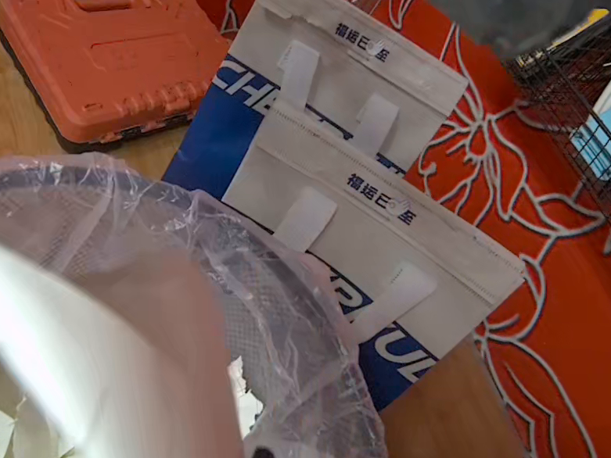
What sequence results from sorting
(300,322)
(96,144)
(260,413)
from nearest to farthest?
(300,322)
(260,413)
(96,144)

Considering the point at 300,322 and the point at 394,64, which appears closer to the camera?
the point at 300,322

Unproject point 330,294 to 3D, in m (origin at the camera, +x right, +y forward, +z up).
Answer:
(0.010, 0.264, -0.029)

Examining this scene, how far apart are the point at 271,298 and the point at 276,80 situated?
0.835ft

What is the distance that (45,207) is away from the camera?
0.721ft

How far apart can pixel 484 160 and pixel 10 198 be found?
2.099 ft

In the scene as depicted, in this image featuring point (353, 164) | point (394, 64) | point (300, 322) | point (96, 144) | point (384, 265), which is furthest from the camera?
point (96, 144)

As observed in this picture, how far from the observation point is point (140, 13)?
62.8 centimetres

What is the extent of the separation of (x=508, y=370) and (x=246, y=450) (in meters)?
0.518

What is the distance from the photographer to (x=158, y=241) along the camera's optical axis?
24.8 centimetres

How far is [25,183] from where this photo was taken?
20.9cm

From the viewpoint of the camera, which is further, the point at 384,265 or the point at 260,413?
the point at 384,265

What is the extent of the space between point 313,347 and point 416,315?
0.508 ft

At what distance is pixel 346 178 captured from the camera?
0.362 metres

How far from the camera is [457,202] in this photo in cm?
76.7

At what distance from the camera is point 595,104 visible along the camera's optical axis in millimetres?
503

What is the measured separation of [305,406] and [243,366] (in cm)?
4.8

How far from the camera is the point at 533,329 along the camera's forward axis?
68.4cm

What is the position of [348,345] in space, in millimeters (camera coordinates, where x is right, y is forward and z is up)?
(18, 256, -50)

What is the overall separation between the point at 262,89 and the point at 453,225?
0.675 feet

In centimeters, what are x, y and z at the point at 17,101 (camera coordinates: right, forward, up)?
(-31.9, 53.8, 13.2)

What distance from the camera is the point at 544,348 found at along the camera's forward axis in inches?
26.54

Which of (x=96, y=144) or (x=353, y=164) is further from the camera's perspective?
(x=96, y=144)
